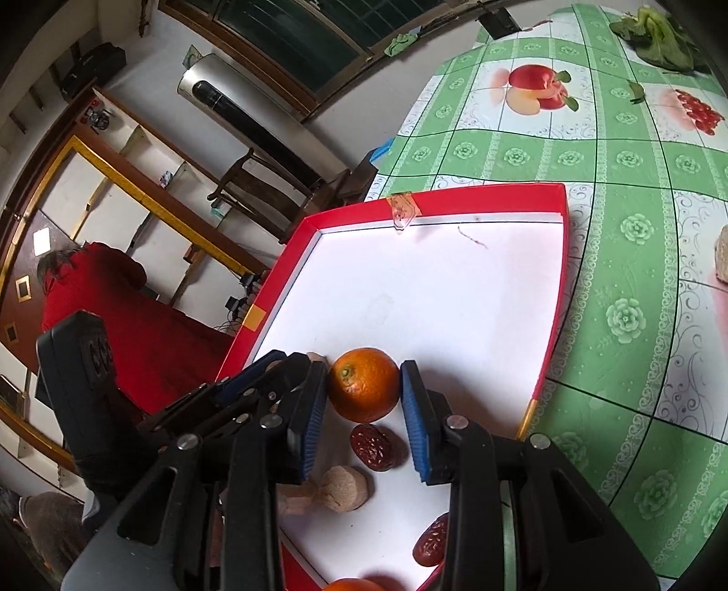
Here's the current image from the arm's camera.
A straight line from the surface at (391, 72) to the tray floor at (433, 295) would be 147cm long.
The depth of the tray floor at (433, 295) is 17cm.
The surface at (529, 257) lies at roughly 13cm from the camera.
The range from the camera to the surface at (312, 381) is 10cm.
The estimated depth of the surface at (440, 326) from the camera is 15cm.
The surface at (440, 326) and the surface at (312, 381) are 8cm apart.
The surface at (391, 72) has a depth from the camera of 107cm.
